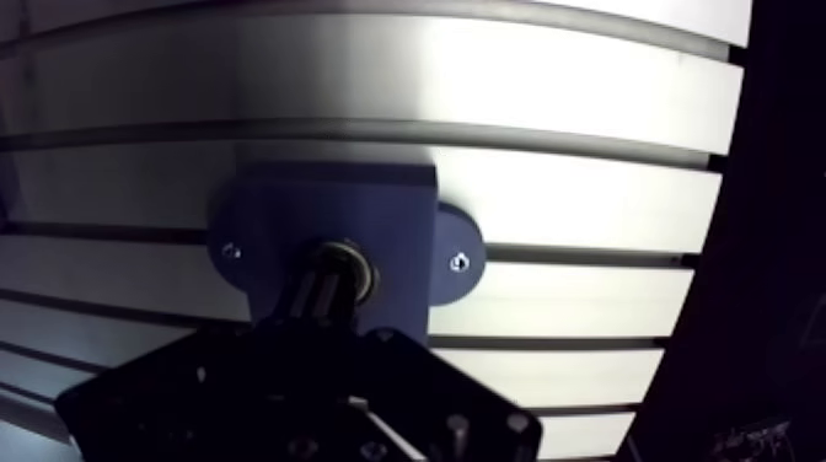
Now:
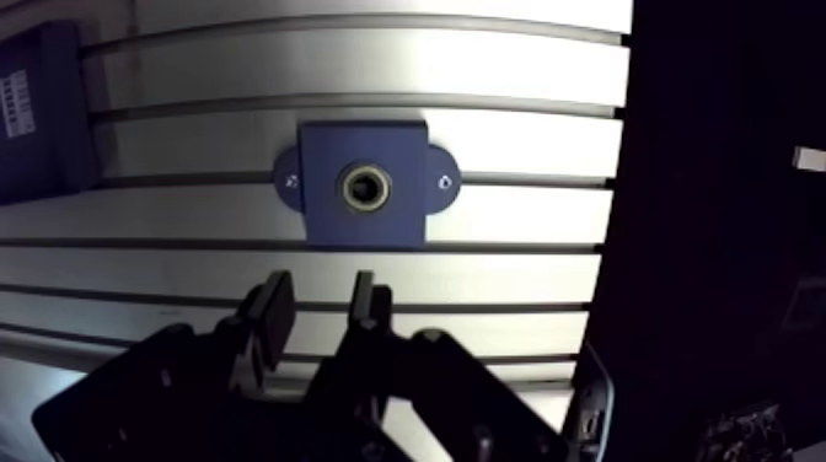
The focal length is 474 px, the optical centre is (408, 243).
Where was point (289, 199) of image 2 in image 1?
[228, 273]
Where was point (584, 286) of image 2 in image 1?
[635, 384]
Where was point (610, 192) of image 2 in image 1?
[690, 272]
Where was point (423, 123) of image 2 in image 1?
[431, 172]
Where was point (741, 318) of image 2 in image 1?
[756, 336]
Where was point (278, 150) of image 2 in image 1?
[214, 202]
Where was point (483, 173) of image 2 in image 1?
[520, 246]
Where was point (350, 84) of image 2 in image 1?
[321, 106]
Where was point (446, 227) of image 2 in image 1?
[457, 317]
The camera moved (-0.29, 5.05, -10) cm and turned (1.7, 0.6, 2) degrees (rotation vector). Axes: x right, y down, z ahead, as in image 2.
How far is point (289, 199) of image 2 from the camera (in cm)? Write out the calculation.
In image 1: (228, 273)
Lens distortion: too large to triangulate
Depth by eye ≈ 29.6 cm
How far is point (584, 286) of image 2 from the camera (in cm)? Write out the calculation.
In image 1: (635, 384)
Lens distortion: too large to triangulate
Depth by eye ≈ 33.7 cm
